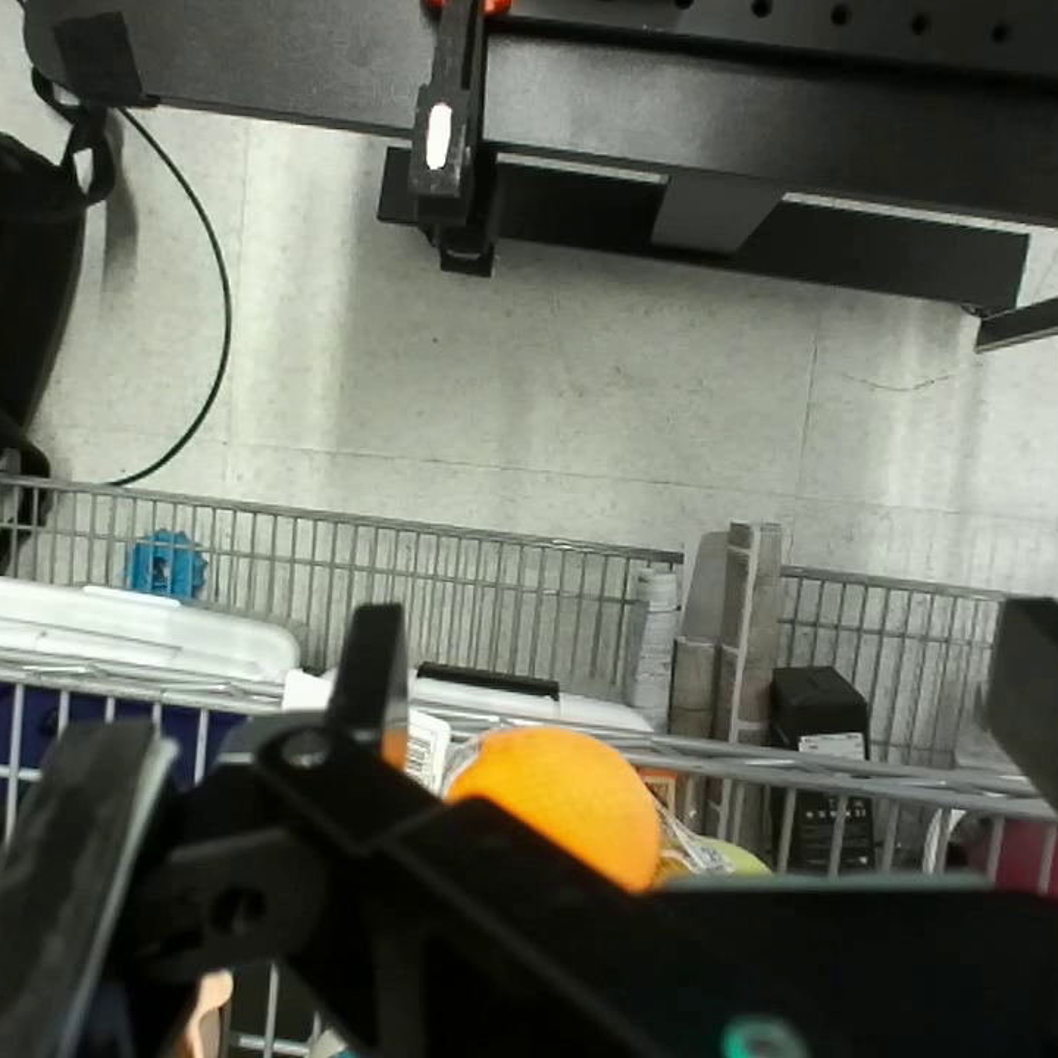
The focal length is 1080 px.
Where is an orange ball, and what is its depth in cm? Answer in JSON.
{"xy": [548, 773], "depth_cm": 37.6}
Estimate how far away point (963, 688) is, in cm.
104.6
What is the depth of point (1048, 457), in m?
1.093
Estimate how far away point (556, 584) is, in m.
1.097
